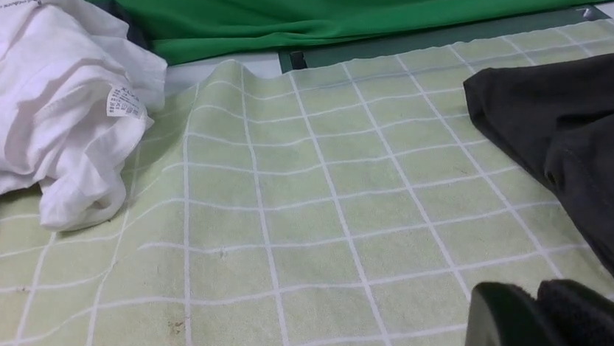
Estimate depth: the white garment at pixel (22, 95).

Roughly 43.0cm from the viewpoint.

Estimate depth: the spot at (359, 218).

Roughly 40.4cm from the viewpoint.

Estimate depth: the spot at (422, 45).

Roughly 61.0cm from the viewpoint.

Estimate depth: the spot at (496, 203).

Roughly 40.4cm from the viewpoint.

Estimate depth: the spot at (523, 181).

Roughly 41.9cm from the viewpoint.

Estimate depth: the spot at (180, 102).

Roughly 55.8cm from the viewpoint.

